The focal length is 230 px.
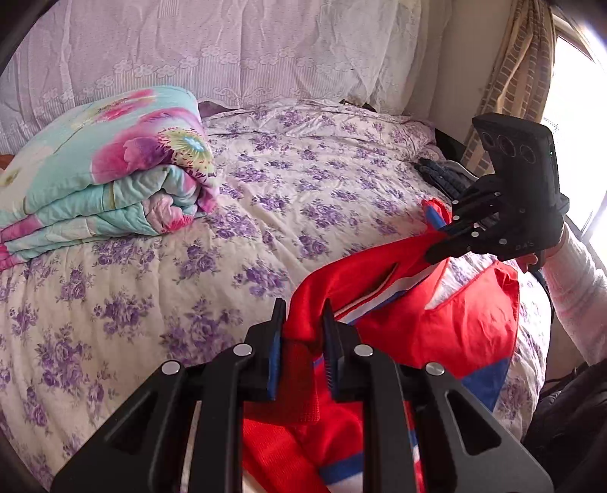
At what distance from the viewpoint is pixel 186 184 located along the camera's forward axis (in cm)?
24.6

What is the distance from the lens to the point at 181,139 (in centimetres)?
23.0

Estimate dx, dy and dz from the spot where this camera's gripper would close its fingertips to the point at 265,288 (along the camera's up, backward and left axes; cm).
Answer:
(-0.6, -10.6, 3.7)

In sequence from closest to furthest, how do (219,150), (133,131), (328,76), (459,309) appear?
(133,131), (459,309), (219,150), (328,76)

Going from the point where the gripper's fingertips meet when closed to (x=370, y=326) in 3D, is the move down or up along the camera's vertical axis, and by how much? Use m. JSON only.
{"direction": "down", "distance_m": 0.045}

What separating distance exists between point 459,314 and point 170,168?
43.2 cm

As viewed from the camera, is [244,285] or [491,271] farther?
[491,271]

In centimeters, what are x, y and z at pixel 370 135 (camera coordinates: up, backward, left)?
(37.4, -67.8, -22.8)

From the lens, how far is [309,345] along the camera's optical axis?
0.335 ft

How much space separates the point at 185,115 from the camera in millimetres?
303

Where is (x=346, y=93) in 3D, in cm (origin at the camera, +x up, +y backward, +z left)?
(51.8, -64.5, -15.0)

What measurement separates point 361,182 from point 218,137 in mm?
363

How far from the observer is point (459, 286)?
335 millimetres

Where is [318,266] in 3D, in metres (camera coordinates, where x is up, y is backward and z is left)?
(-0.022, -0.296, -0.022)

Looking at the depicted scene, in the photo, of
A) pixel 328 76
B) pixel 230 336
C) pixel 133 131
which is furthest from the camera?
pixel 328 76

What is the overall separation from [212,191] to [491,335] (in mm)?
465

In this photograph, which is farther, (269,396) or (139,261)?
(139,261)

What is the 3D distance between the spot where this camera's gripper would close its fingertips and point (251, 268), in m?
0.129

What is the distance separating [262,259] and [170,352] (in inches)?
5.74

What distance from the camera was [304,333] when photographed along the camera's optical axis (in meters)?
0.105

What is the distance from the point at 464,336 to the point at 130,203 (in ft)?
1.540

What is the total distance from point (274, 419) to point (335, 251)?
0.261m

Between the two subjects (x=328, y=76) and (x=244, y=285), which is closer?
(x=244, y=285)

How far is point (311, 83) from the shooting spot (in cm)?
57.6

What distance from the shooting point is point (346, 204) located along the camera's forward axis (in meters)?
0.424

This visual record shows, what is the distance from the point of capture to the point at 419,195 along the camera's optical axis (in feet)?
1.797

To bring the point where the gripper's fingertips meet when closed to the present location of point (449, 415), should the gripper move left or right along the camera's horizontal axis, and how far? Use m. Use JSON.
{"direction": "right", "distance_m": 0.041}
